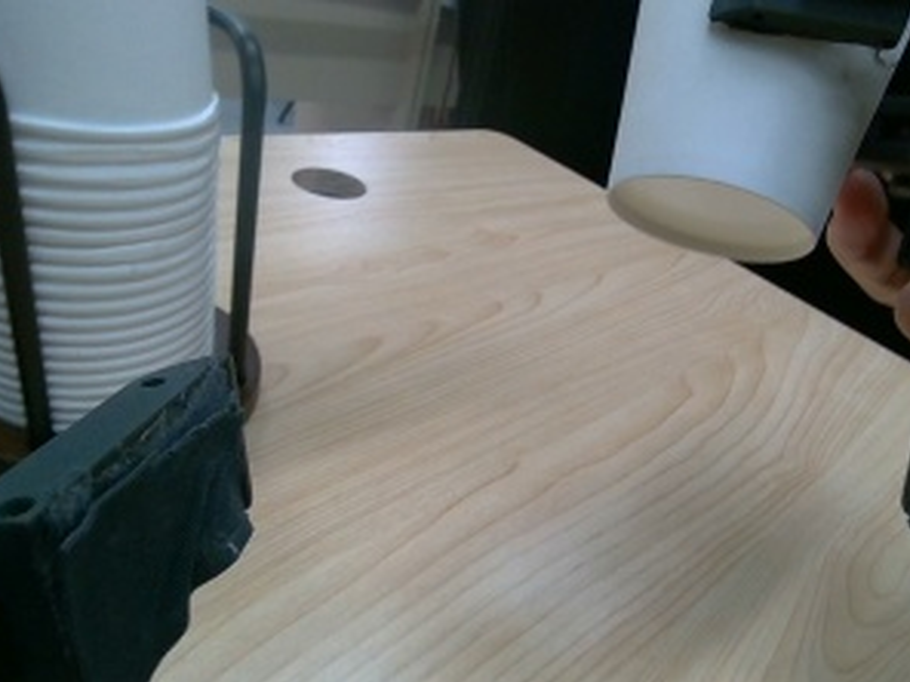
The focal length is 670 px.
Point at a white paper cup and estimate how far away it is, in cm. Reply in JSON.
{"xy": [748, 102], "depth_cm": 14.8}
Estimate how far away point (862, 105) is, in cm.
15.3
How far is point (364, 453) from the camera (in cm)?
25.2
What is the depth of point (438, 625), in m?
0.202
